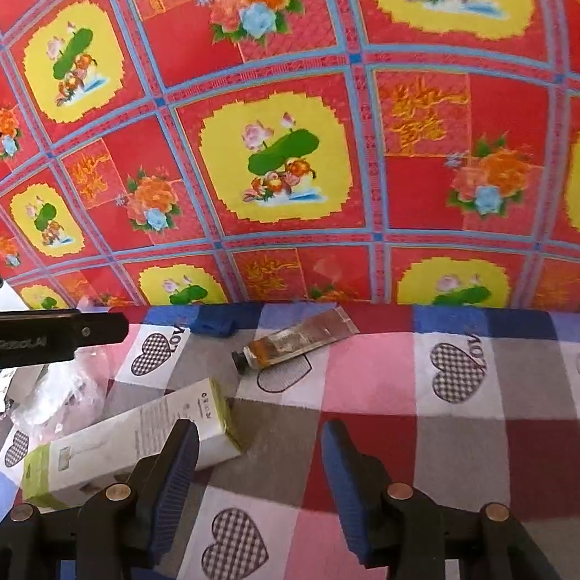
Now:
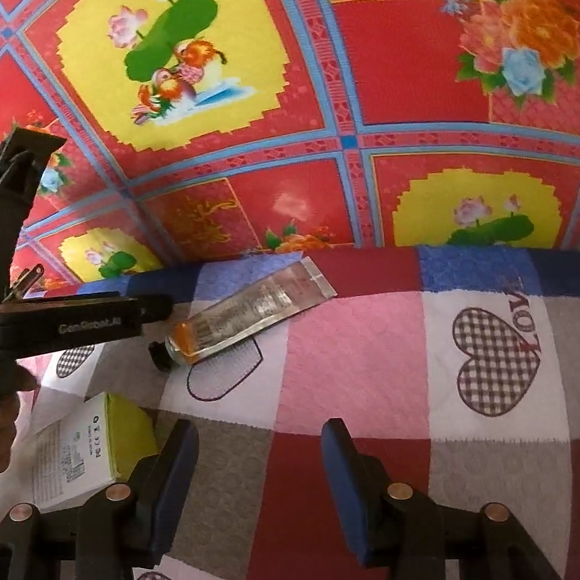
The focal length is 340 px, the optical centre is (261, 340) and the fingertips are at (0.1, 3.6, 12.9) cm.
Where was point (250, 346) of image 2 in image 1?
[302, 359]
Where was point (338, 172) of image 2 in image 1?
[368, 254]
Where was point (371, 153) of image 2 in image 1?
[390, 245]
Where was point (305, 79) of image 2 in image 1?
[359, 197]
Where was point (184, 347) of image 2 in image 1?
[259, 356]
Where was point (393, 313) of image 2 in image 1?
[394, 344]
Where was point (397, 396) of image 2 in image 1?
[396, 391]
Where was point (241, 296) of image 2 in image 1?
[296, 328]
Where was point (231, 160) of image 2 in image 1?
[302, 237]
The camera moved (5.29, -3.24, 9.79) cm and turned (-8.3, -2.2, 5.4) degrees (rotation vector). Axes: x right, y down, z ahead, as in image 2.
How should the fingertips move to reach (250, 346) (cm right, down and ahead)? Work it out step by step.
Same point in image 1: (302, 359)
Lens distortion: small
With the camera's turn undone = (302, 359) rotated by (8.3, 2.2, -5.4) degrees = (315, 305)
Disparity in x = 315 − 250 = 65 px
Pixels from centre = 315 − 261 = 54 px
Depth = (focal length × move right − pixels from centre × move ahead) ÷ disparity = (340 × 5.29 − 54 × 9.79) ÷ 65 = (1798.6 − 528.66) ÷ 65 = 1269.94 ÷ 65 = 19.5 cm
Right of the camera = (x − centre x) × depth ÷ focal length = (250 − 261) × 19.5 ÷ 340 = -0.6 cm
Down from the camera = (y − centre y) × depth ÷ focal length = (346 − 340) × 19.5 ÷ 340 = 0.3 cm
Offset = (right, down, depth) − fingertips = (-0.6, 0.3, 19.5) − (0.1, 3.6, 12.9) = (-0.7, -3.3, 6.6) cm
Between the fingers? no
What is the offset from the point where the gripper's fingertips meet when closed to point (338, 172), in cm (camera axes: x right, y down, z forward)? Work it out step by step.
Same point in image 1: (368, 254)
Lens distortion: large, but it has little effect on this depth
With the camera's turn undone = (368, 254) rotated by (8.3, 2.2, -5.4) degrees = (377, 187)
Disparity in x = 377 − 338 = 39 px
Pixels from centre = 377 − 261 = 116 px
Depth = (focal length × move right − pixels from centre × move ahead) ÷ disparity = (340 × 5.29 − 116 × 9.79) ÷ 39 = (1798.6 − 1135.64) ÷ 39 = 662.96 ÷ 39 = 17.0 cm
Right of the camera ≈ 4.3 cm
Down from the camera ≈ -9.5 cm
Offset = (right, down, depth) − fingertips = (4.3, -9.5, 17.0) − (0.1, 3.6, 12.9) = (4.2, -13.1, 4.1) cm
Between the fingers? no
